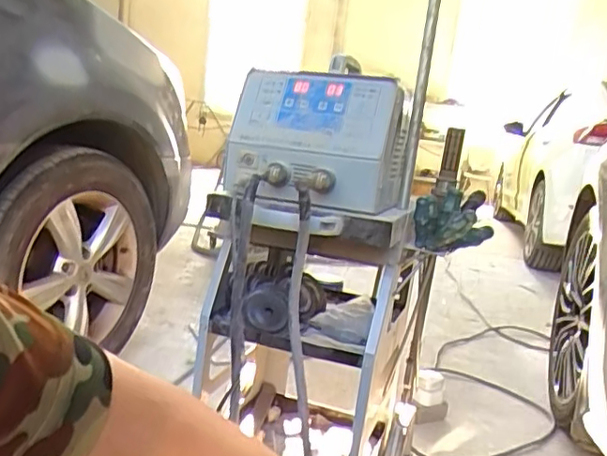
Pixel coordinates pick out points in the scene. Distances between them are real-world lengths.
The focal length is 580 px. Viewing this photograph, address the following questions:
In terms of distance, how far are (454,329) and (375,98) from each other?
1580 millimetres

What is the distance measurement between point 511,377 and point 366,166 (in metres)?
1.329

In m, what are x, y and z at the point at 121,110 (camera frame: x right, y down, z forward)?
(-0.483, -0.313, 1.544)

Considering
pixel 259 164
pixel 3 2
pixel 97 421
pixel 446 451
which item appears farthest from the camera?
pixel 446 451

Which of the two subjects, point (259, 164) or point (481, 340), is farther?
point (481, 340)

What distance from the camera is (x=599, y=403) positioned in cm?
128.0

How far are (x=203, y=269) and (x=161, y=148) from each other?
3.275 ft

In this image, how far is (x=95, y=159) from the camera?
1.537 m

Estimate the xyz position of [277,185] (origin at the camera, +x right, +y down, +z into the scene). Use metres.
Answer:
(-0.041, -0.067, 0.916)

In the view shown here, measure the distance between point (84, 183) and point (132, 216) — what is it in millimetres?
209

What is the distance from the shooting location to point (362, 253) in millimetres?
918

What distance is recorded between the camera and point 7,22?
1.304 m

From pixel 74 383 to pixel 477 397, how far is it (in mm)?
1699

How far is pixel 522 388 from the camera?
182.8cm

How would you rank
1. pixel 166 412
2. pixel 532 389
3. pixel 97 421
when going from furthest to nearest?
pixel 532 389 > pixel 166 412 > pixel 97 421

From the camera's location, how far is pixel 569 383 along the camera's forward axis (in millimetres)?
1615

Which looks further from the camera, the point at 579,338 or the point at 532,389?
the point at 532,389

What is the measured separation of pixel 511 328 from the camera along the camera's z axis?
2234 mm

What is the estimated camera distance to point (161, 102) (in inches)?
71.04

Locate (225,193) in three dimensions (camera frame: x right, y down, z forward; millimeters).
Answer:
(-123, -54, 921)

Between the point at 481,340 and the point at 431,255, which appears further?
the point at 481,340

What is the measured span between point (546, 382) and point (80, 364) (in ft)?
6.022

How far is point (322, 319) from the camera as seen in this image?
105.2cm
